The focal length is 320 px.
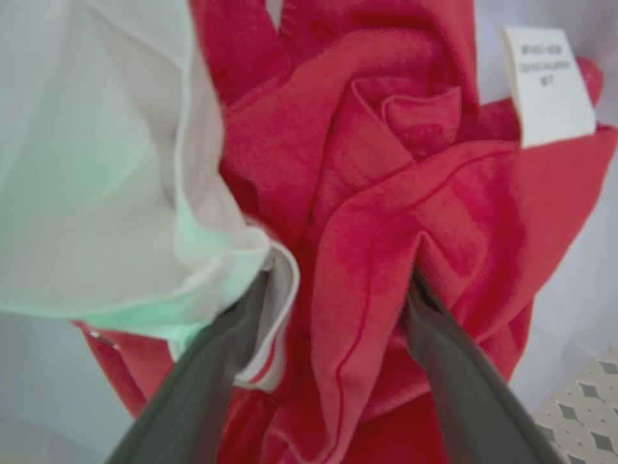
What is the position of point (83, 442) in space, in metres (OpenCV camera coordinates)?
(-0.109, 0.102, 0.148)

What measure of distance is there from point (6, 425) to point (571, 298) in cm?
35.3

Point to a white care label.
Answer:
(548,86)

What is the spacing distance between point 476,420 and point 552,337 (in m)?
0.243

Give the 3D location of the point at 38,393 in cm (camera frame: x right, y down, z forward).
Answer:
(-12.3, 7.3, 14.0)

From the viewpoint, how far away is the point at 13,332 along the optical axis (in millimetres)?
133

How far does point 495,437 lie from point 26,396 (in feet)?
0.607

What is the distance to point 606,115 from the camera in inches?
7.90

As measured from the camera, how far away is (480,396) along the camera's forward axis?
6.0 cm

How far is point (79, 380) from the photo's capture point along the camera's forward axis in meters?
0.144

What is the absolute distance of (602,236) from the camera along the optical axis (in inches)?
8.70

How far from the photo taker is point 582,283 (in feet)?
0.747

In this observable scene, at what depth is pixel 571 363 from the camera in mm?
242

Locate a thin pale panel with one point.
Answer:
[84, 194]

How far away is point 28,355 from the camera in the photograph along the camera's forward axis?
0.447 ft

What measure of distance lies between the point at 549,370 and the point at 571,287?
0.072 metres
